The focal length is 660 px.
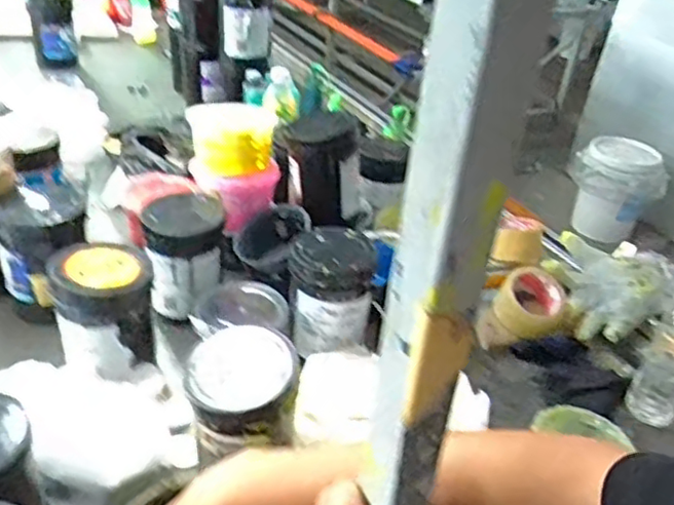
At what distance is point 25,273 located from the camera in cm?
91.3

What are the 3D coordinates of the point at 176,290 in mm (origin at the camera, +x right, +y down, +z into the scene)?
(-224, 54, 942)

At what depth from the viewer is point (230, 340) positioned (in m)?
0.67

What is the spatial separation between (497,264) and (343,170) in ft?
0.93

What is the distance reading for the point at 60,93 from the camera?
1.52 meters

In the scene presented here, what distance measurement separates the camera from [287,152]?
1044mm

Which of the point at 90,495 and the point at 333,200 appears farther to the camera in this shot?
the point at 333,200

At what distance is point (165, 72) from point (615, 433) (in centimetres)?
166.4

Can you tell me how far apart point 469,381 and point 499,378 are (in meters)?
0.06

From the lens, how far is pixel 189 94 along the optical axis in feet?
5.72

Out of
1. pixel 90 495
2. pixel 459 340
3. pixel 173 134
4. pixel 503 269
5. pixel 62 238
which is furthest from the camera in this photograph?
pixel 173 134

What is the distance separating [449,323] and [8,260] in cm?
79.4

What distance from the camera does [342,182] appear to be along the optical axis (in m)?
1.04

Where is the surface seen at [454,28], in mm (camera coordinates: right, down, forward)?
(40, -76, 223)

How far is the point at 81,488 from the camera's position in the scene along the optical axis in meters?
0.71

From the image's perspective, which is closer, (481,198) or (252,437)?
(481,198)

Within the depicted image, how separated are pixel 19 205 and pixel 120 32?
1.54 meters

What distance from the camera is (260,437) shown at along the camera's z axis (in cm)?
64.5

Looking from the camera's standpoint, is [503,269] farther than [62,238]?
Yes

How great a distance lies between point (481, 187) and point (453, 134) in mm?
25

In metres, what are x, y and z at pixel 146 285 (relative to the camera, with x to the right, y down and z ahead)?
(-0.228, 0.040, 0.812)

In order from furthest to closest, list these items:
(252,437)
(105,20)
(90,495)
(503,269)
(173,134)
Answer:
(105,20), (173,134), (503,269), (90,495), (252,437)

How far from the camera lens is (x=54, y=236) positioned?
920 millimetres
